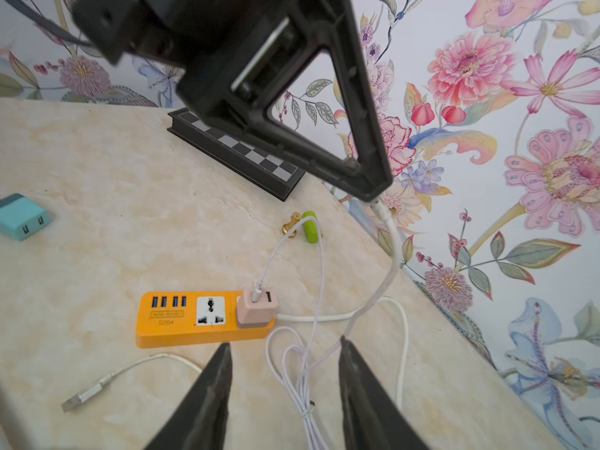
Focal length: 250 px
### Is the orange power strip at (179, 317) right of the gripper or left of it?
left

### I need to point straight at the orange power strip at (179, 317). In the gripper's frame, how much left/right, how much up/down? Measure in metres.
left 0.123 / down 0.139

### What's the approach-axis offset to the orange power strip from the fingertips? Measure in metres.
0.146

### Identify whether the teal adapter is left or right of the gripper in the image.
left

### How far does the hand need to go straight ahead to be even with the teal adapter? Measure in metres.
0.210

